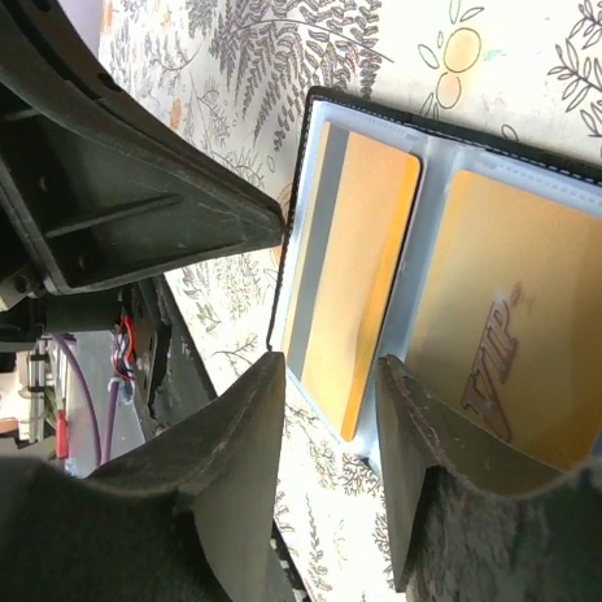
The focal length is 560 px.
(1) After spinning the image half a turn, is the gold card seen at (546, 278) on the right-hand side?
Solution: no
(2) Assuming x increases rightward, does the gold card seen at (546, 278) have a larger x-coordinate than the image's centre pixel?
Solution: yes
